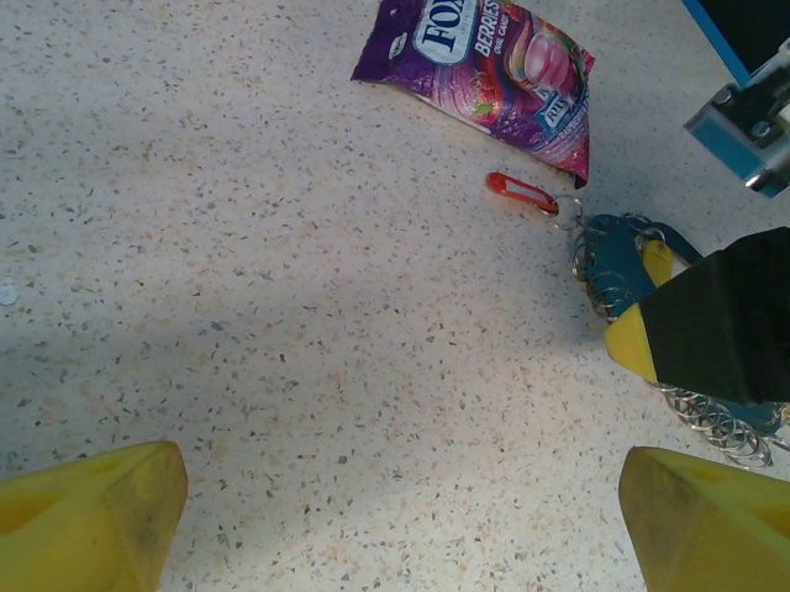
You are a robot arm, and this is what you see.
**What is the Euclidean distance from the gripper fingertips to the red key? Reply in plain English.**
Estimated at 23.8 cm.

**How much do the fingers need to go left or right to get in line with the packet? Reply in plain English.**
Should be 4.8 cm right.

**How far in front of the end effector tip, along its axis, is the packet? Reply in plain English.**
26.2 cm from the fingertips.

